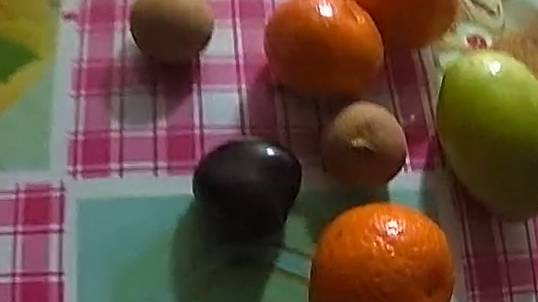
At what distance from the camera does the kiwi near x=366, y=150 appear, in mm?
About 150 millimetres.

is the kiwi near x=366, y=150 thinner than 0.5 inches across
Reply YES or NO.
NO

